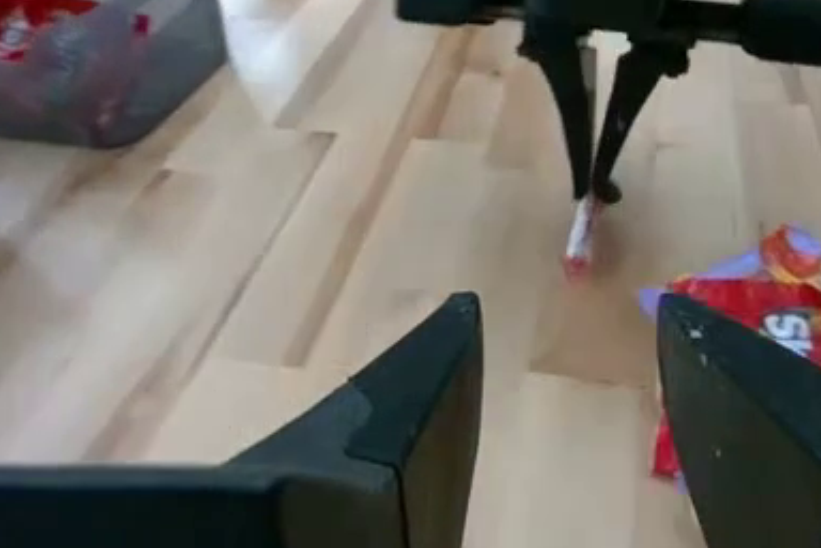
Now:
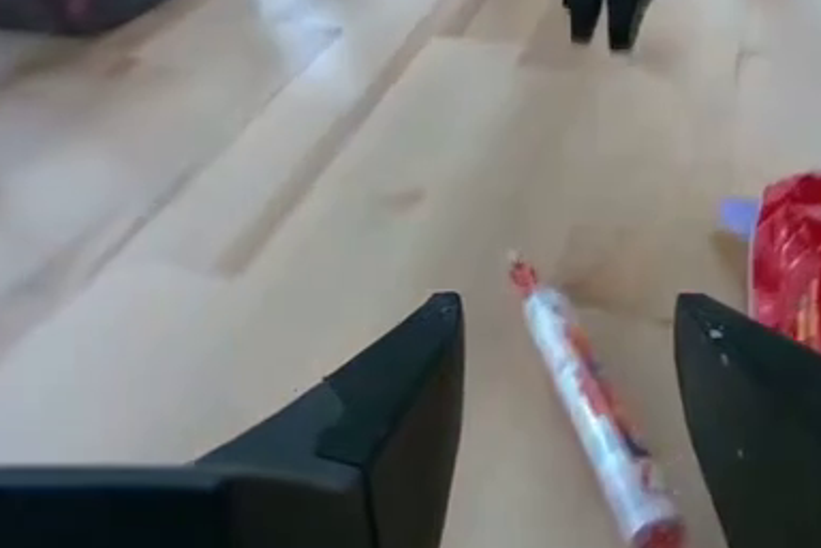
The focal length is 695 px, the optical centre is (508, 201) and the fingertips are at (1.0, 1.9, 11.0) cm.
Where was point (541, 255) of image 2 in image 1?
[519, 338]
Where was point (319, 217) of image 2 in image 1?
[352, 315]
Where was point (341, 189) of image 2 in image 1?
[364, 290]
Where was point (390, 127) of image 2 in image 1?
[391, 231]
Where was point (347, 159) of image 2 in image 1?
[364, 262]
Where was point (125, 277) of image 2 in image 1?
[216, 375]
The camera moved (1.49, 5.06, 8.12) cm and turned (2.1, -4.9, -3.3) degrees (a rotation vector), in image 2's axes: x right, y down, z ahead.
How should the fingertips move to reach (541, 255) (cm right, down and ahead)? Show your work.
In image 1: (519, 338)
Lens distortion: small
Without the rotation = (519, 338) rotated by (-2.1, 4.9, 3.3) degrees = (570, 367)
Shift in y = 367 - 255 = 112 px
Pixels from centre = 367 - 201 = 166 px
Depth = (focal length * move down - pixels from centre * move ahead) / shift = (695 * 5.06 - 166 * 8.12) / 112 = (3516.7 - 1347.92) / 112 = 2168.78 / 112 = 19.4 cm
Right of the camera = (x - centre x) * depth / focal length = (541 - 508) * 19.4 / 695 = 0.9 cm
Down from the camera = (y - centre y) * depth / focal length = (255 - 201) * 19.4 / 695 = 1.5 cm
From the fingertips = (right, down, depth) - fingertips = (0.9, 1.5, 19.4) - (1.0, 1.9, 11.0) = (-0.1, -0.4, 8.4) cm
Between the fingers? no
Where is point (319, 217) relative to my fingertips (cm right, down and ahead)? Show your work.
In image 1: (352, 315)
Lens distortion: small
Without the rotation = (352, 315) rotated by (-2.1, 4.9, 3.3) degrees = (406, 332)
Shift in y = 332 - 217 = 115 px
Pixels from centre = 332 - 201 = 131 px
Depth = (focal length * move down - pixels from centre * move ahead) / shift = (695 * 5.06 - 131 * 8.12) / 115 = (3516.7 - 1063.72) / 115 = 2452.98 / 115 = 21.3 cm
Right of the camera = (x - centre x) * depth / focal length = (319 - 508) * 21.3 / 695 = -5.8 cm
Down from the camera = (y - centre y) * depth / focal length = (217 - 201) * 21.3 / 695 = 0.5 cm
From the fingertips = (right, down, depth) - fingertips = (-5.8, 0.5, 21.3) - (1.0, 1.9, 11.0) = (-6.8, -1.4, 10.3) cm
Between the fingers? no
